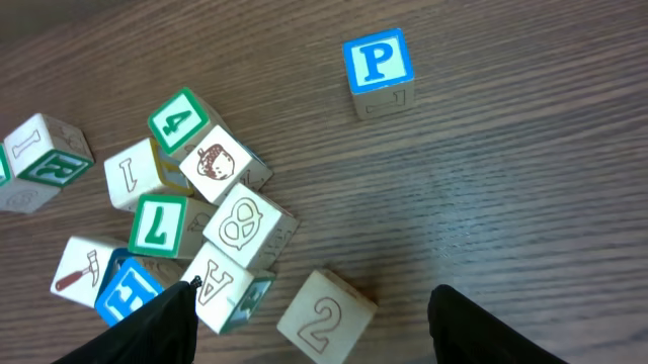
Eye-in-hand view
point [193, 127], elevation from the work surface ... 3 cm
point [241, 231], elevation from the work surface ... 3 cm
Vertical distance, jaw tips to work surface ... 7 cm
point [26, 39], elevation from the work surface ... 0 cm
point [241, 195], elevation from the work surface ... 3 cm
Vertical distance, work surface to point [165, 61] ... 0 cm
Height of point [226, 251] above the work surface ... 3 cm
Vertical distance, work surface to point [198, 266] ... 3 cm
